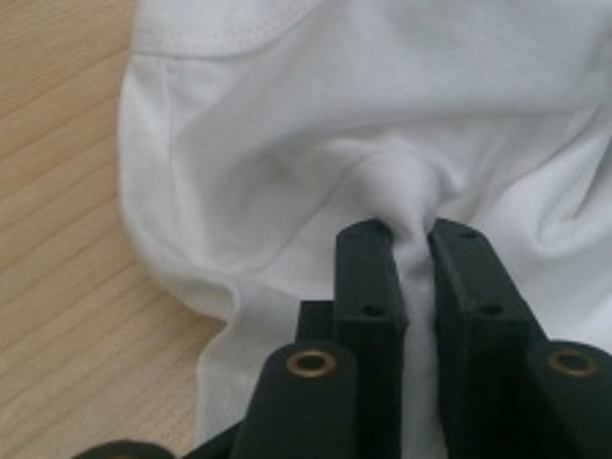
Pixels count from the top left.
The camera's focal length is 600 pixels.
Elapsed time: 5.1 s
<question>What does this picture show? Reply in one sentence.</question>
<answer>A black gripper is pinching a fold of white cloth that lies on a light wood-grain surface.</answer>
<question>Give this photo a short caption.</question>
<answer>Black gripper pinching white fabric</answer>
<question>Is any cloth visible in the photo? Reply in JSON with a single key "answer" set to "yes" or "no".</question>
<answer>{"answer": "yes"}</answer>
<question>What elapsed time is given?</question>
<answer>The elapsed time given is 5.1 s.</answer>
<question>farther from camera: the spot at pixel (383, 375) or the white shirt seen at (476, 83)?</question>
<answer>white shirt seen at (476, 83)</answer>
